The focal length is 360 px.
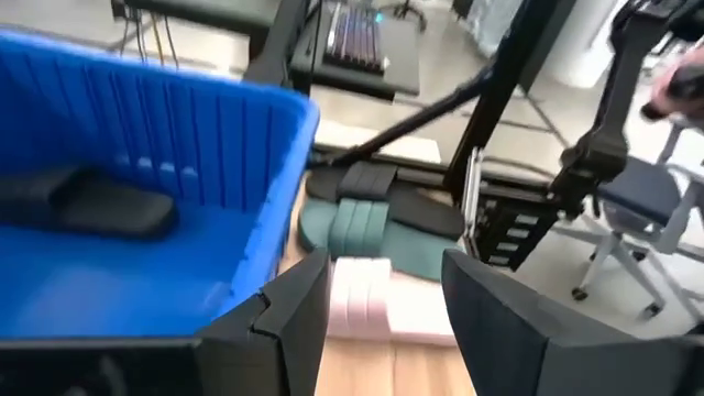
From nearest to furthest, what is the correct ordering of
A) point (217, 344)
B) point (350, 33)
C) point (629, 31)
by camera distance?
1. point (217, 344)
2. point (629, 31)
3. point (350, 33)

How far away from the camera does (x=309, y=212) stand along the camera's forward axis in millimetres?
545

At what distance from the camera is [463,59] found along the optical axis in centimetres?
329.7

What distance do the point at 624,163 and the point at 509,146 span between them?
6.384 feet

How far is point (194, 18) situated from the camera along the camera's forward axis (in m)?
0.785

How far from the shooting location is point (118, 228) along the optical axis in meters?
0.439

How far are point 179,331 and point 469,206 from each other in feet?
1.490

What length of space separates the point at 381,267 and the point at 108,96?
39.5 cm

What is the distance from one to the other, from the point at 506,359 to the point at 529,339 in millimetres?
10

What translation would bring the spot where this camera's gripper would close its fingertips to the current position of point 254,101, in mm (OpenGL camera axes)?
(-130, 136, -312)

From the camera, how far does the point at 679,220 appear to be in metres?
1.371

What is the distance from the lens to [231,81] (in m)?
0.416

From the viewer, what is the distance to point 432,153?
2.479 feet

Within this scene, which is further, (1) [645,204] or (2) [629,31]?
(1) [645,204]

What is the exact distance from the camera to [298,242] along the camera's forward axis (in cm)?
52.9

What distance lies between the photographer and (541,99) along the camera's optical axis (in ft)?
10.435

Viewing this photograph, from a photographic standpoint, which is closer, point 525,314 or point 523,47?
point 525,314

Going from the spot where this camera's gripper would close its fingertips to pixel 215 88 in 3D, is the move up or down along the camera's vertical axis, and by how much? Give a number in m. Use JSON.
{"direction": "up", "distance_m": 0.150}

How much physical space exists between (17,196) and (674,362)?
1.874 ft

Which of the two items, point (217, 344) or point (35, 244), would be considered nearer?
point (217, 344)

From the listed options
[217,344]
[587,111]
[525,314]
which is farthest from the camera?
[587,111]

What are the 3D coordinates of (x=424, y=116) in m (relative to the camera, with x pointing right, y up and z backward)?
(0.108, 0.132, -0.559)

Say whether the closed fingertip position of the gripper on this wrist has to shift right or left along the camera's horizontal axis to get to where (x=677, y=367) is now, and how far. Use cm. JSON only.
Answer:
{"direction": "right", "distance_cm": 2.4}

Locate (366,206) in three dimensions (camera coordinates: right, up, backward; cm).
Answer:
(1.7, -0.9, -52.2)

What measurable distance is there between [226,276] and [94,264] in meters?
0.158

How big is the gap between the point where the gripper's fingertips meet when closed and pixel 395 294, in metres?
0.381

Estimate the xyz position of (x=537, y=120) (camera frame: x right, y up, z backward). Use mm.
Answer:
(1459, 639, -2841)
